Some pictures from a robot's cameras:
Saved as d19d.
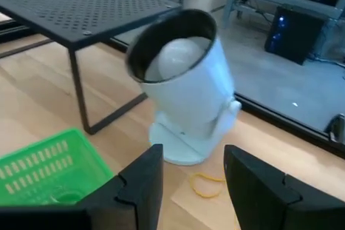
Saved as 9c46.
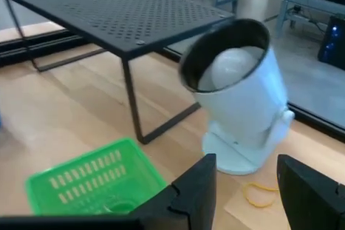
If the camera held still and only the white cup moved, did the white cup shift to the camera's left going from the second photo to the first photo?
yes
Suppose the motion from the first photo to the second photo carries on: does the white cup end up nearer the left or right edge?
right
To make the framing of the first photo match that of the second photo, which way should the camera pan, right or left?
left
